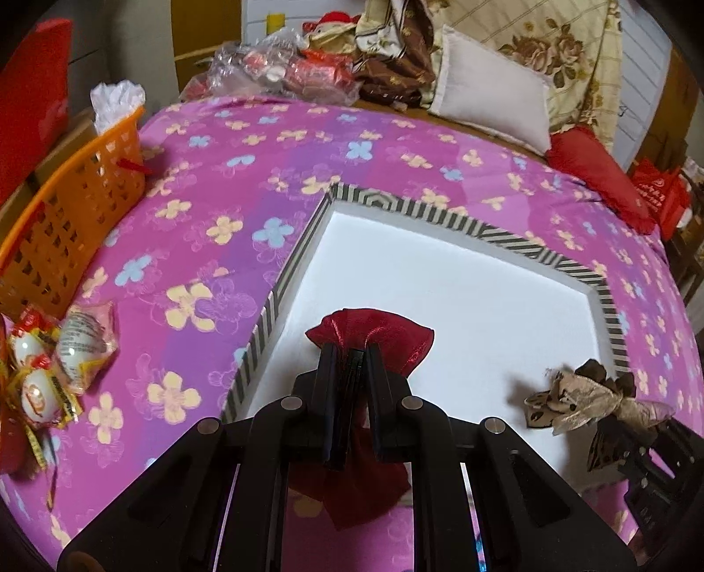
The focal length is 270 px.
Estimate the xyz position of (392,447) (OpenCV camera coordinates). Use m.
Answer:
(0.012, 0.044, 0.065)

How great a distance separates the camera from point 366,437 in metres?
0.10

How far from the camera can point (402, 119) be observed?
1.523 feet

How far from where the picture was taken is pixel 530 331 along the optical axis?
0.20m

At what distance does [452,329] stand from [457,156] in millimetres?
325

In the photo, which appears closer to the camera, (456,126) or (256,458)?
(256,458)

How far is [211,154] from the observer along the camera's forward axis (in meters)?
0.32

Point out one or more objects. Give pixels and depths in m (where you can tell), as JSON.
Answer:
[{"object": "pink flowered cover", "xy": [229, 185], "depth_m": 0.284}, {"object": "red satin pouch", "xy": [374, 335], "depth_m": 0.121}, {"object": "orange plastic basket", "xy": [66, 211]}]

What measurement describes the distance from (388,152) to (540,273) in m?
0.26

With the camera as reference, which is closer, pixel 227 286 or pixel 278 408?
pixel 278 408

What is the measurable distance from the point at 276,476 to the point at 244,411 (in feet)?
0.36

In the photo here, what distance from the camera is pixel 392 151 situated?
361mm

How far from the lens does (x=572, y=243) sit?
0.30 metres

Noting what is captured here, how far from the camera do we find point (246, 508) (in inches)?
1.56

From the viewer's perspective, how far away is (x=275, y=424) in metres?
0.07

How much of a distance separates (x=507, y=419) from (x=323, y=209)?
0.23m

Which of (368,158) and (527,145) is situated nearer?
(368,158)

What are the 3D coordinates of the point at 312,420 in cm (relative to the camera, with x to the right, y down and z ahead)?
(-1.1, 4.0, 7.4)
